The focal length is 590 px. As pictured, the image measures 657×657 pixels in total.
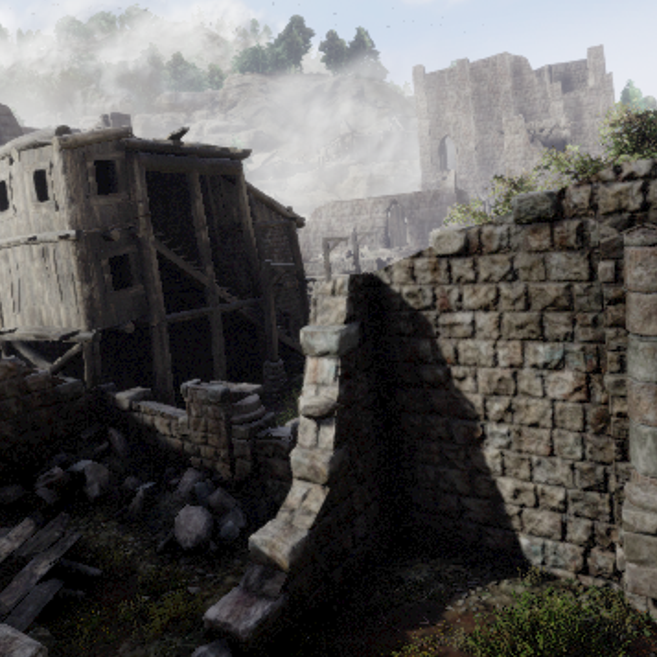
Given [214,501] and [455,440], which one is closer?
[455,440]

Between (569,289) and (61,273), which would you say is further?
(61,273)

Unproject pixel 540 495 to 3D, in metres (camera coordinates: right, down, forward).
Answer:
(3.51, 2.71, 9.88)

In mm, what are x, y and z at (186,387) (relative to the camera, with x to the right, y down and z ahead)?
(-3276, 1299, 14038)

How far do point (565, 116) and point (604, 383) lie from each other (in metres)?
52.7

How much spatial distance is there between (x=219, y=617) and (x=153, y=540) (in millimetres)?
4747

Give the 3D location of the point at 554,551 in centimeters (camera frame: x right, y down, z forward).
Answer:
(374, 361, 994)

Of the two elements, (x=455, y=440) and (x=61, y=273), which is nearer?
(x=455, y=440)

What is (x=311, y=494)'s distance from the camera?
9.85m

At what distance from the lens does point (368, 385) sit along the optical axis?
1076 centimetres

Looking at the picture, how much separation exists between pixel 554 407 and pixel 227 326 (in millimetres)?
16256

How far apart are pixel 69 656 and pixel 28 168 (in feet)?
43.3

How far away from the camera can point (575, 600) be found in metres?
9.31

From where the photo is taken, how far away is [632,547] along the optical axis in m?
8.39

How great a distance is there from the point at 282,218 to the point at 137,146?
9.80m

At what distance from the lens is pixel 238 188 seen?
2153cm

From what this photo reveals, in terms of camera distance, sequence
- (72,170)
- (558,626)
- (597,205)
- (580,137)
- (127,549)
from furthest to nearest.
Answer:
(580,137) → (72,170) → (127,549) → (597,205) → (558,626)

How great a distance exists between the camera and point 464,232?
9.57 m

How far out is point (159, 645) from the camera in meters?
9.54

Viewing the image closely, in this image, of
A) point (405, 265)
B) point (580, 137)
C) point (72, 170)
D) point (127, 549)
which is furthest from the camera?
point (580, 137)

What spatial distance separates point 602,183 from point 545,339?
2.54 m

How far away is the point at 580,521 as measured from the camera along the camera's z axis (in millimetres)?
9581

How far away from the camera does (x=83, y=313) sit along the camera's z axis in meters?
16.8
